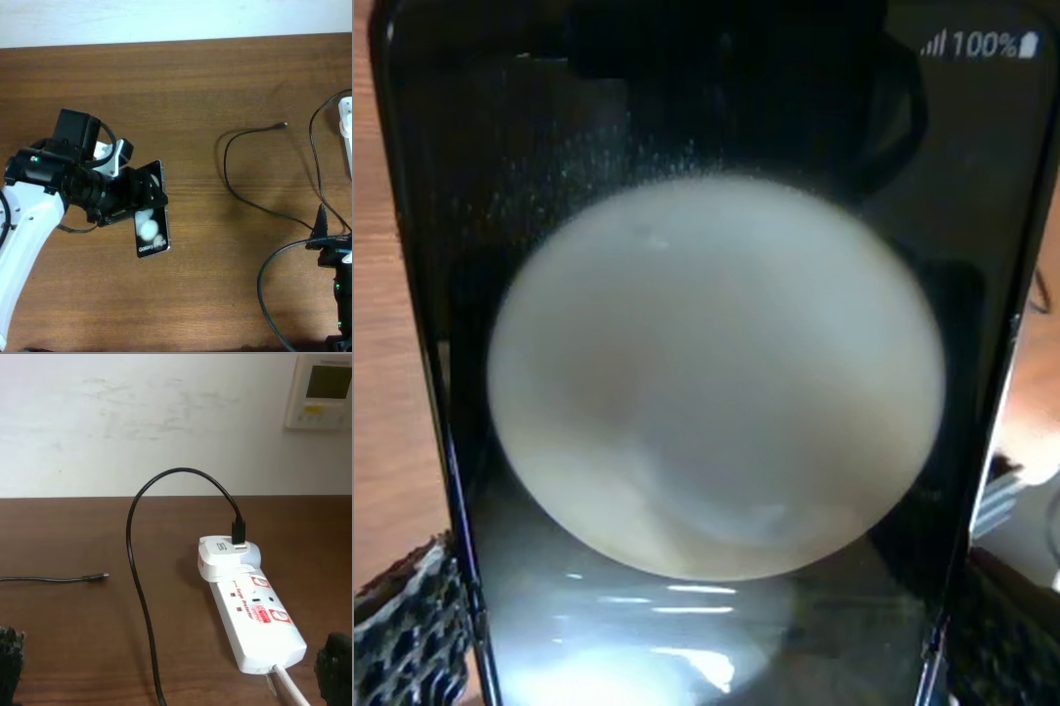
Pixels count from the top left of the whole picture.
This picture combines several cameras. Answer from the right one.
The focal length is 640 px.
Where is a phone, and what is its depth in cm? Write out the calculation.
Pixel: (719, 353)
Endpoints: (423, 352), (1011, 352)
Span in the image = 1011 - 423 = 588 px
Actual span ≈ 7.5 cm
Distance from the camera = focal length * actual span / span in the image = 640 * 7.5 / 588 = 8.2 cm
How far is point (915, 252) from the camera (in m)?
0.08
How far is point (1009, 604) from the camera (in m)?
0.08
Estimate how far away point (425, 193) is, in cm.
7.3
